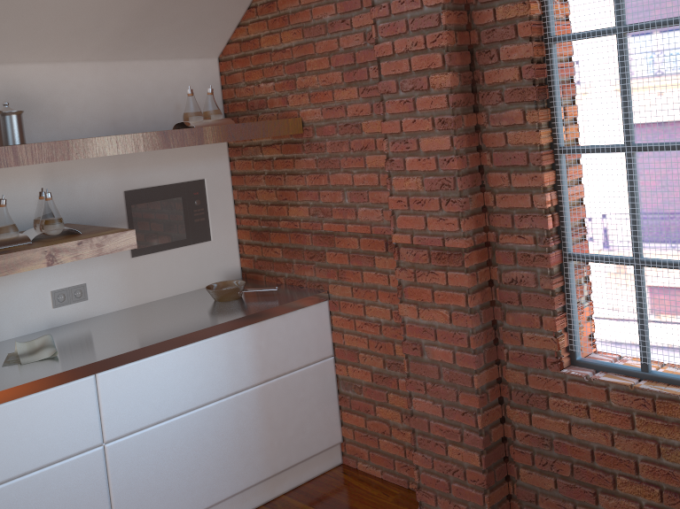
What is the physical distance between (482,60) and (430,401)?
1391mm

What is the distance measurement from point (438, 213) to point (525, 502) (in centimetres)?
119

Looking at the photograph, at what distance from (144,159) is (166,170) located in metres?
0.13

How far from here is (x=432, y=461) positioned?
3314 millimetres

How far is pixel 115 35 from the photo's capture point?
3587 millimetres

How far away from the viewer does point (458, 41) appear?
284cm

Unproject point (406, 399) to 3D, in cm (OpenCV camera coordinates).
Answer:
(30, 64, 355)

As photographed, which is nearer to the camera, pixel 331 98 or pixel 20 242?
pixel 20 242

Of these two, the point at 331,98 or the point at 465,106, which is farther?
the point at 331,98

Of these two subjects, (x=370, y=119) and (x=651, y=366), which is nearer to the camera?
(x=651, y=366)

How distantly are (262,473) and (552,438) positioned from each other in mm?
1334

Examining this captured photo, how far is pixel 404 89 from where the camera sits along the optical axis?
9.88 feet

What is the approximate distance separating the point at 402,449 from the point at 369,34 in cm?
186

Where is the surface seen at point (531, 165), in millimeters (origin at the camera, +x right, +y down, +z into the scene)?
(702, -323, 2814)

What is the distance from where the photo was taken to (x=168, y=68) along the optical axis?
12.9ft

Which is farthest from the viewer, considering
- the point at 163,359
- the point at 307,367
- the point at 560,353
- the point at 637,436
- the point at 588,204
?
the point at 588,204

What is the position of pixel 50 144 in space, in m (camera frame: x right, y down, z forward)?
(-1.08, -0.41, 2.93)

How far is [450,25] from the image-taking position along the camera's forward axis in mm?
2820

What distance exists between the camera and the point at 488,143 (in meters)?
2.92

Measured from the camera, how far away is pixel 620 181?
6044 mm

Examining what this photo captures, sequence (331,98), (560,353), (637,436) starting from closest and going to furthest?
(637,436) → (560,353) → (331,98)

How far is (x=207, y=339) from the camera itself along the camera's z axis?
3.39 meters

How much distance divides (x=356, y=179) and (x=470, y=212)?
0.71 meters
